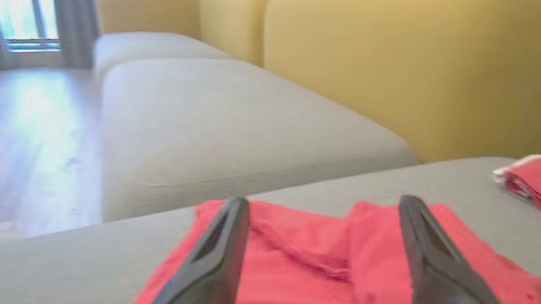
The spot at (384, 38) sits 87.1cm from the camera.
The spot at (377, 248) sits 23.3cm from the camera.
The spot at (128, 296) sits 27.2cm from the camera.
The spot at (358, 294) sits 21.8cm from the camera.
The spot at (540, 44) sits 67.1cm from the camera.
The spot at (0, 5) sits 317.6cm from the camera.
